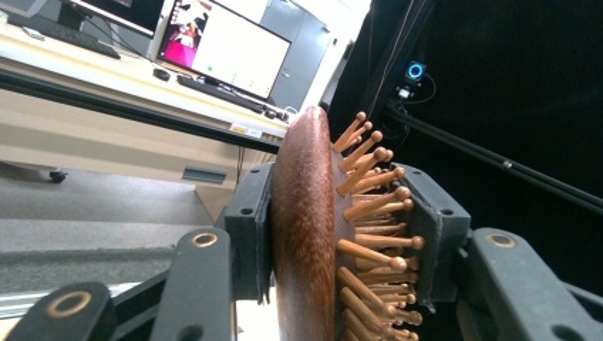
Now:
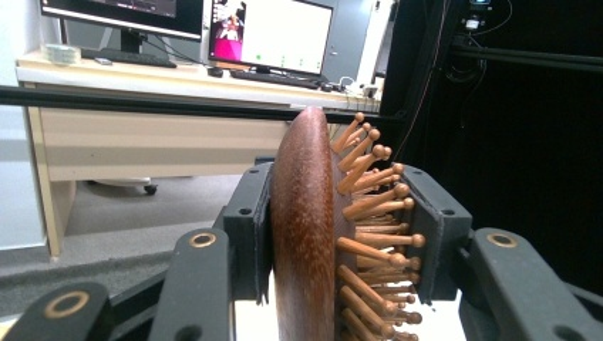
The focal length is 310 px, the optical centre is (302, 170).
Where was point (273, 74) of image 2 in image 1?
[221, 88]
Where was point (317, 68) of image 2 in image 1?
[266, 93]
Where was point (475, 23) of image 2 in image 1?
[406, 93]
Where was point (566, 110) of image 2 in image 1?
[459, 184]
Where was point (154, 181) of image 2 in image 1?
[64, 168]
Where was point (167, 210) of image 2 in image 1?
[72, 204]
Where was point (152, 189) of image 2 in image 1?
[59, 177]
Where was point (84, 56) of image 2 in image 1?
[11, 21]
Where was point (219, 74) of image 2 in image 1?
[165, 78]
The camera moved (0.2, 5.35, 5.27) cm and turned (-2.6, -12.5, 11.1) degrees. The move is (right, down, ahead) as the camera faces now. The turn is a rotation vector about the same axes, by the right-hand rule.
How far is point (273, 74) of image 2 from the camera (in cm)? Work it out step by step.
Match in image 1: (221, 88)
Lens distortion: small
With the camera's turn undone = (221, 88) rotated by (2.6, 12.5, -11.1) degrees = (274, 87)
Parallax in y = 87 - 74 = 13 px
Pixels from centre = 87 - 170 = -83 px
Depth = (focal length * move down - pixels from centre * move ahead) / parallax = (310 * 5.35 - (-83) * 5.27) / 13 = (1658.5 - (-437.41)) / 13 = 2095.91 / 13 = 161.2 cm
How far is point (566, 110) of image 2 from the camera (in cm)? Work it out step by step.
Match in image 1: (459, 184)
Lens distortion: small
With the camera's turn undone = (459, 184) rotated by (2.6, 12.5, -11.1) degrees = (554, 129)
Parallax in y = 129 - 110 = 19 px
Pixels from centre = 129 - 170 = -41 px
Depth = (focal length * move down - pixels from centre * move ahead) / parallax = (310 * 5.35 - (-41) * 5.27) / 19 = (1658.5 - (-216.07)) / 19 = 1874.57 / 19 = 98.7 cm
